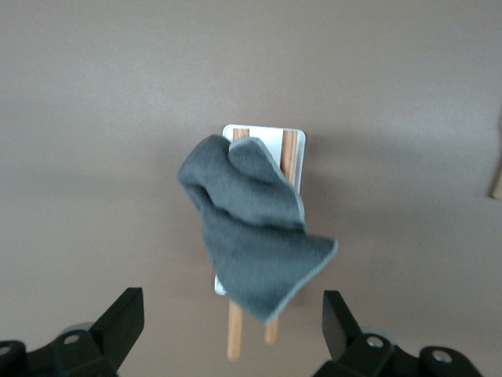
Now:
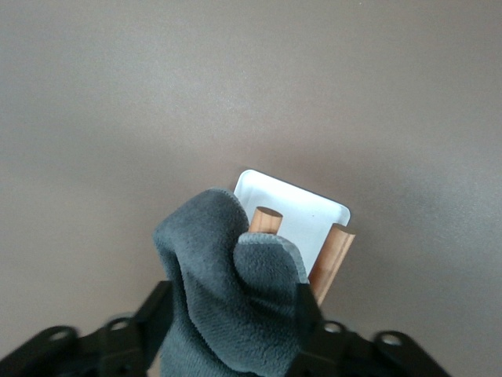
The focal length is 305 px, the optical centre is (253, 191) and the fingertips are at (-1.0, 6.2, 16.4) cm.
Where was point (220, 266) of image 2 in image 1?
[223, 164]
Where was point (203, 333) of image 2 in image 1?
[224, 205]
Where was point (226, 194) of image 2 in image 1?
[216, 134]
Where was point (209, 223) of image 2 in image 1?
[210, 149]
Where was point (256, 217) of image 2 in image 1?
[235, 135]
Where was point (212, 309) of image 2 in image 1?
[225, 187]
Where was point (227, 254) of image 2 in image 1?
[225, 158]
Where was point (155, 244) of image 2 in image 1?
[180, 182]
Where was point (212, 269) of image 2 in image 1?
[218, 167]
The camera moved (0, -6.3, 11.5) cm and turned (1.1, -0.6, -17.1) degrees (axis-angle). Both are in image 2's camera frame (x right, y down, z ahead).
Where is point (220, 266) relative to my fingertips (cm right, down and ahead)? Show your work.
In image 1: (223, 164)
Lens distortion: small
Without the rotation = (223, 164) rotated by (-1.1, 0.6, 17.1) degrees = (235, 163)
Parallax in y = 163 - 266 = -103 px
Pixels from centre = 163 - 191 = -28 px
Depth = (focal length · move down - pixels from centre · move ahead) / parallax = (305 · (-6.3) - (-28) · 11.5) / (-103) = (-1921.5 - (-322)) / (-103) = -1599.5 / (-103) = 15.5 cm
Right of the camera = (x - centre x) · depth / focal length = (220 - 253) · 15.5 / 305 = -1.7 cm
Down from the camera = (y - centre y) · depth / focal length = (266 - 191) · 15.5 / 305 = 3.8 cm
Offset = (right, down, depth) - fingertips = (-1.7, 3.8, 15.5) - (-1.0, 6.2, 16.4) = (-0.7, -2.4, -0.9) cm
If I closed now, would that point be between the fingertips? no
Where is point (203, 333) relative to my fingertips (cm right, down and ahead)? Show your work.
In image 1: (224, 205)
Lens distortion: small
Without the rotation = (224, 205) rotated by (-1.1, 0.6, 17.1) degrees = (223, 202)
Parallax in y = 202 - 333 = -131 px
Pixels from centre = 202 - 191 = 11 px
Depth = (focal length · move down - pixels from centre · move ahead) / parallax = (305 · (-6.3) - 11 · 11.5) / (-131) = (-1921.5 - 126.5) / (-131) = -2048 / (-131) = 15.6 cm
Right of the camera = (x - centre x) · depth / focal length = (203 - 253) · 15.6 / 305 = -2.6 cm
Down from the camera = (y - centre y) · depth / focal length = (333 - 191) · 15.6 / 305 = 7.3 cm
Offset = (right, down, depth) - fingertips = (-2.6, 7.3, 15.6) - (-1.0, 6.2, 16.4) = (-1.6, 1.1, -0.8) cm
If I closed now, would that point be between the fingertips? yes
